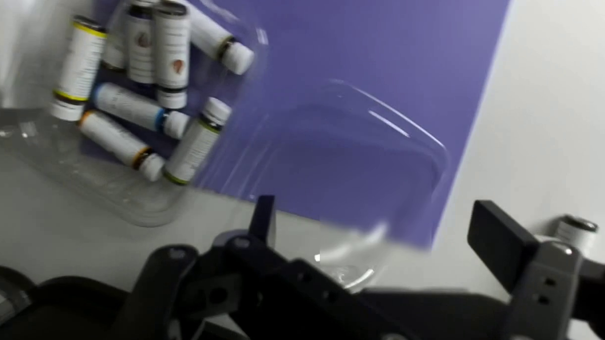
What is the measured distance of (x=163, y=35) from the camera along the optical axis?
261mm

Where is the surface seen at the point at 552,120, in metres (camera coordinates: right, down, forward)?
(0.203, -0.041, 0.292)

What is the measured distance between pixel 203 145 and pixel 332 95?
0.376ft

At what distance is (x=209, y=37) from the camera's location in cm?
27.9

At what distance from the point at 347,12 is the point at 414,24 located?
2.13 inches

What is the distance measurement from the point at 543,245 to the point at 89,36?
30.2 centimetres

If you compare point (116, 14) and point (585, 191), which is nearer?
point (116, 14)

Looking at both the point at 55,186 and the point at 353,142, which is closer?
the point at 353,142

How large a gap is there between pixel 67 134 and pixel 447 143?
33.5cm

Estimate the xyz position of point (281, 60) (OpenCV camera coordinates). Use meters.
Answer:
(-0.017, -0.090, 0.300)

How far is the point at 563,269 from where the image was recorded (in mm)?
100

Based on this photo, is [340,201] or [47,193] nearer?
[340,201]

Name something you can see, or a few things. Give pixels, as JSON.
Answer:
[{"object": "clear container", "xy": [154, 211]}]

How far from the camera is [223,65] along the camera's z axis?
1.000ft

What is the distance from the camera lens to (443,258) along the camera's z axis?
1.062 ft

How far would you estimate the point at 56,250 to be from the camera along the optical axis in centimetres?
35.9

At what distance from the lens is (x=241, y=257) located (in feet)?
0.355

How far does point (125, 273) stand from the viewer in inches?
14.04
